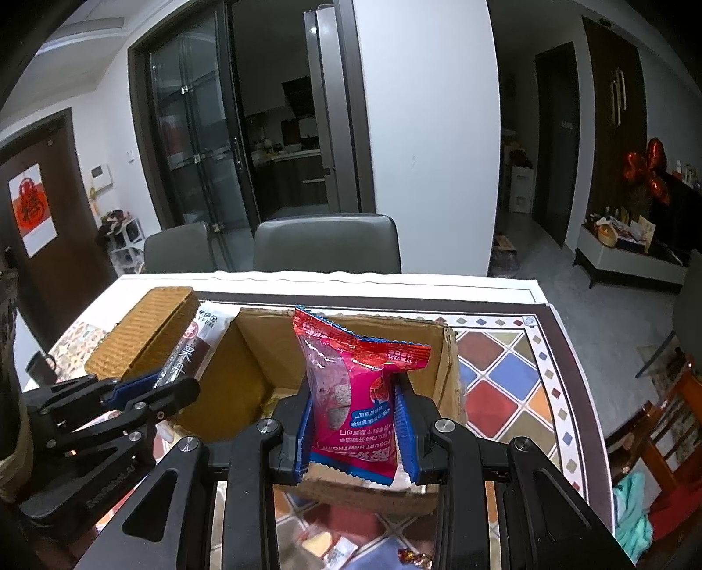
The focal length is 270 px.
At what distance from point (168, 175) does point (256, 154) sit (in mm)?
1951

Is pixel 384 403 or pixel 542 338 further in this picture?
pixel 542 338

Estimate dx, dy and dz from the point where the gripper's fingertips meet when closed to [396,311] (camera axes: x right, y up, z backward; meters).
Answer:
(0.073, 0.019, -0.349)

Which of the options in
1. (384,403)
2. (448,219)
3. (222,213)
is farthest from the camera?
(222,213)

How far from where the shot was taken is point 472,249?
1.264m

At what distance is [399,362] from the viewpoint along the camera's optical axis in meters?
0.100

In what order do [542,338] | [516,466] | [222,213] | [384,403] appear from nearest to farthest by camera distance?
[516,466] → [384,403] → [542,338] → [222,213]

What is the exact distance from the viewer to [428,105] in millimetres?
893

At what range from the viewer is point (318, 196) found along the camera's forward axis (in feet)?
10.439

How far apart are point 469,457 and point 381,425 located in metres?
0.046

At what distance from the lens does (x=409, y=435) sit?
7.5 centimetres

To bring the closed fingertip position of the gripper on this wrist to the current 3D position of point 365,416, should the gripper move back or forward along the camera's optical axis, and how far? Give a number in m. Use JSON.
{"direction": "back", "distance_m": 0.031}

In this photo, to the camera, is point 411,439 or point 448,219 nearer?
point 411,439

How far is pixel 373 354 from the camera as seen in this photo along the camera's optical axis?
101mm

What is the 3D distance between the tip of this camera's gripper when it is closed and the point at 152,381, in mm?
133

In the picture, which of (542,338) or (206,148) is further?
(206,148)

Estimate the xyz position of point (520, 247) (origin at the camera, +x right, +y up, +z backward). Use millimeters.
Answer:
(1496, 498, -2089)

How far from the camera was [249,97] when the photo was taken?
2.575 m

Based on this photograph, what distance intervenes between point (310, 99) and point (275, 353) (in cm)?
358.2

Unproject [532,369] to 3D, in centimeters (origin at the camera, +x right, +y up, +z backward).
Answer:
(26.5, -10.1, -33.4)

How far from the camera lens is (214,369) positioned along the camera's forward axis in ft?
0.810

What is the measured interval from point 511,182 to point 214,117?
119.40 inches

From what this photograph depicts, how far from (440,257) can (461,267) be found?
0.429ft

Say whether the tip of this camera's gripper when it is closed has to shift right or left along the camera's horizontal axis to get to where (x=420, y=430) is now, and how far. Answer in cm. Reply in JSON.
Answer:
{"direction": "right", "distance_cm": 1.9}

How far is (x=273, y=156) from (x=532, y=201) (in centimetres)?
329.5

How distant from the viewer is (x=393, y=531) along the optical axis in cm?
19.9

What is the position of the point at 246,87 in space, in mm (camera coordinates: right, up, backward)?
(-1411, 2786, -2483)
